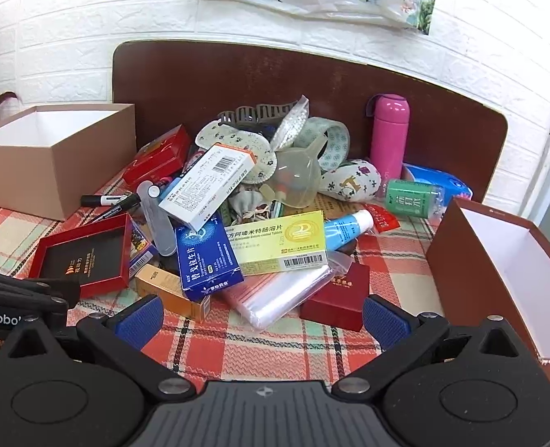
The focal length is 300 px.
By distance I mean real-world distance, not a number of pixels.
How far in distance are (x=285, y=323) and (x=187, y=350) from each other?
10.5cm

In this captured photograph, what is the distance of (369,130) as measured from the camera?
0.556 meters

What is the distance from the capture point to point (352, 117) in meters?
0.548

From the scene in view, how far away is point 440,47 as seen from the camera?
0.483 metres

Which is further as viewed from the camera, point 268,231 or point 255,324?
point 268,231

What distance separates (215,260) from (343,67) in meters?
0.427

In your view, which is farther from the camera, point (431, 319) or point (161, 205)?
point (161, 205)

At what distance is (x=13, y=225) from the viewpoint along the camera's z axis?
35.3 cm

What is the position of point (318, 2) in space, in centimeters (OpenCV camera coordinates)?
(7.8, -38.1, 42.4)

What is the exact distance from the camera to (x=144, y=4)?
0.452 m

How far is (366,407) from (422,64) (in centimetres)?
64.7

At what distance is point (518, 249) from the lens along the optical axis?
396 millimetres

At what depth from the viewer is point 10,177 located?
1.117 feet

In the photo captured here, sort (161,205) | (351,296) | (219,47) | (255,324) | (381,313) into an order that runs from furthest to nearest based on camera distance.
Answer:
(219,47) → (161,205) → (351,296) → (255,324) → (381,313)

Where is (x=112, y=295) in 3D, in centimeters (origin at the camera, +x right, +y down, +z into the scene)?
(-17.9, 8.0, 29.8)

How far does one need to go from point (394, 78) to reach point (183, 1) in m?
0.432

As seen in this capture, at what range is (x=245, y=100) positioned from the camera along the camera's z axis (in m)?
0.544

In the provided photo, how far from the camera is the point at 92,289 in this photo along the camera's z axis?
266 mm

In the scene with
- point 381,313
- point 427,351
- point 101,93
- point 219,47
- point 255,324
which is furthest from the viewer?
point 101,93

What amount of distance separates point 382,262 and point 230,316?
0.228 metres

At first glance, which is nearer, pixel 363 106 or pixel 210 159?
pixel 210 159

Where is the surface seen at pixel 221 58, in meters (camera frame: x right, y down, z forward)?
(-0.097, -0.306, 0.504)

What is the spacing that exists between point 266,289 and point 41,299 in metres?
0.226
